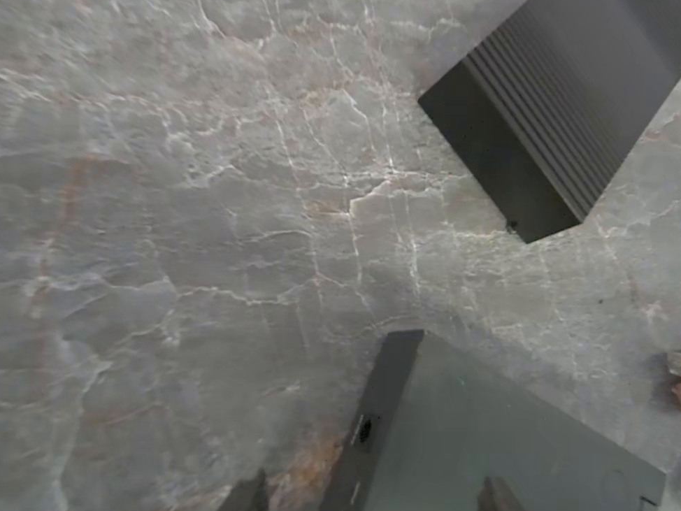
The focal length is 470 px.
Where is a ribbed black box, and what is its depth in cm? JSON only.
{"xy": [544, 108], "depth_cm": 16.1}
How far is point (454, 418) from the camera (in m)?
0.129
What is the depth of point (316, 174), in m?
0.155
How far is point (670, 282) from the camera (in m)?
0.212
